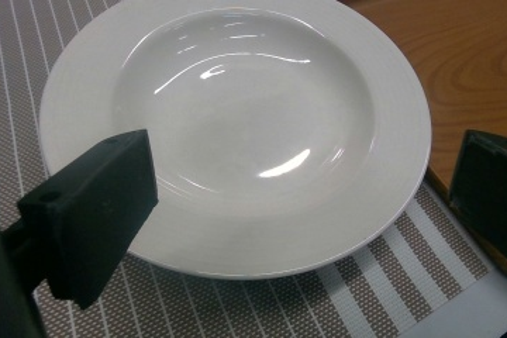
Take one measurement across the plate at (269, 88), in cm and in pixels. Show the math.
Real size ≈ 20.2 cm
Edge pixels: (41, 139), (430, 139)
Size in the image = 430 - 41 = 389 px
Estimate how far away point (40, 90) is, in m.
0.197
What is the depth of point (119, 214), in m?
0.071
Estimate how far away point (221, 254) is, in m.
0.130
